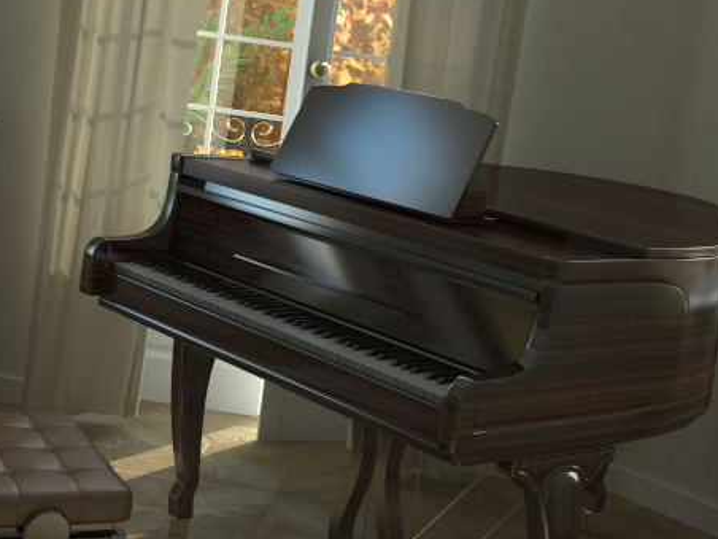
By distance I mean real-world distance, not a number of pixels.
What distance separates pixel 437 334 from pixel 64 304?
228 centimetres

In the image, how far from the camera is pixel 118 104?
200 inches

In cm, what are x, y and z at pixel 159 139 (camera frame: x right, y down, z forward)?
(-72, -47, 511)

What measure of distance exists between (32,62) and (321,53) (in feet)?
3.56

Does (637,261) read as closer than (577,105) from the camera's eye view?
Yes

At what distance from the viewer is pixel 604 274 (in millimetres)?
3050

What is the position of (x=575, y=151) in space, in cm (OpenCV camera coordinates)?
(80, -43, 515)

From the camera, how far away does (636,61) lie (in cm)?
507

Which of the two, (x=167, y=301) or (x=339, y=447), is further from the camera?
(x=339, y=447)

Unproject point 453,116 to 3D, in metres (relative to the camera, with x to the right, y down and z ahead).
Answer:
(0.23, -0.37, 3.43)

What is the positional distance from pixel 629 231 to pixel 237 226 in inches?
42.5

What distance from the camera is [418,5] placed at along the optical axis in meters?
4.85

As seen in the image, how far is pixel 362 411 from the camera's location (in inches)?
124

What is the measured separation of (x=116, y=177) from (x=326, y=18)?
0.96 meters

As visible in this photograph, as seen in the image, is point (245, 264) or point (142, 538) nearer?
point (245, 264)

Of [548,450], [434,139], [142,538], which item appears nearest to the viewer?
[548,450]

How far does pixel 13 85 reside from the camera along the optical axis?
527cm

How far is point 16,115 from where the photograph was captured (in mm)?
5285

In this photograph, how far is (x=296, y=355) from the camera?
3305 millimetres

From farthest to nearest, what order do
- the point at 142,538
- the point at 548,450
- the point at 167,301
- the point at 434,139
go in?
1. the point at 142,538
2. the point at 167,301
3. the point at 434,139
4. the point at 548,450

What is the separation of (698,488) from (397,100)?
2.20 m

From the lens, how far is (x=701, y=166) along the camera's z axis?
16.5ft

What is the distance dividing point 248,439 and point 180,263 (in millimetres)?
1545
